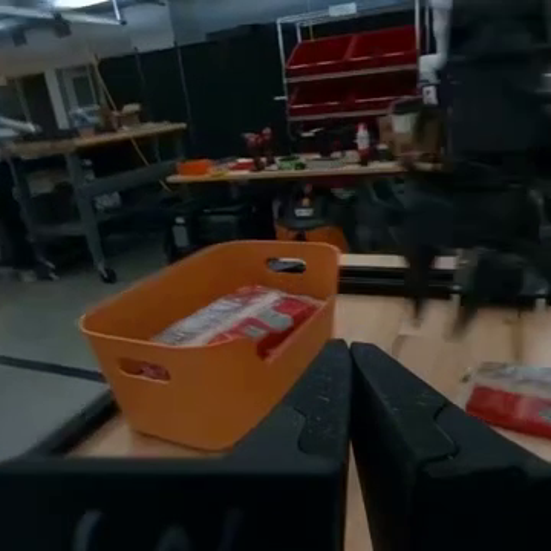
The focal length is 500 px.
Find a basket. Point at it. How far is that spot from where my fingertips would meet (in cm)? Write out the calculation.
Where the fingertips would meet: pixel (355, 366), depth ~ 11.0 cm
Basket: pixel (195, 392), depth ~ 42.5 cm
Forward = object depth - fingertip depth = 42.5 - 11.0 = 31.5 cm
Right of the fingertips ~ -10.8 cm
Down from the fingertips ~ 7.8 cm
Total distance = sqrt(forward**2 + right**2 + down**2) = sqrt(31.5**2 + (-10.8)**2 + 7.8**2) = 34.2 cm
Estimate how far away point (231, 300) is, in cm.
55.8
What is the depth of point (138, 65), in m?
5.054
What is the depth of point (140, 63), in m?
5.049
